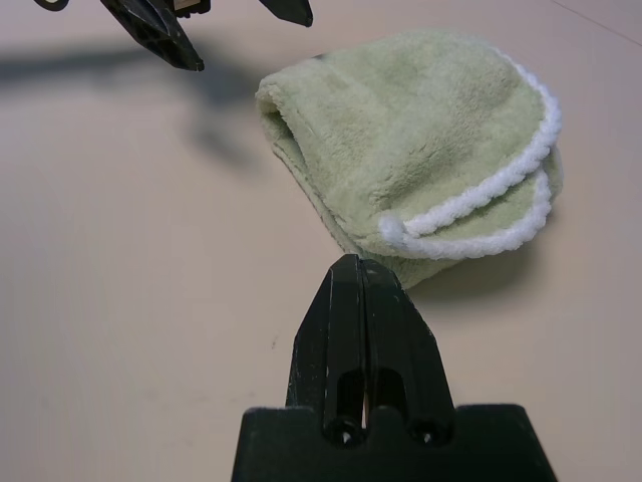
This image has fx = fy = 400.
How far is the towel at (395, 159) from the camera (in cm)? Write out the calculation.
Physical span ≈ 13.6 cm
Edges: (305, 192), (556, 102)
Span in the image = sqrt((556 - 305)^2 + (192 - 102)^2) = 267 px
Distance from the camera = focal length * physical span / span in the image = 400 * 13.6 / 267 = 20.4 cm
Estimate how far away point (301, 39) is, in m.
0.334
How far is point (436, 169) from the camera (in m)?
0.184
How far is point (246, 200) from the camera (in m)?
0.225
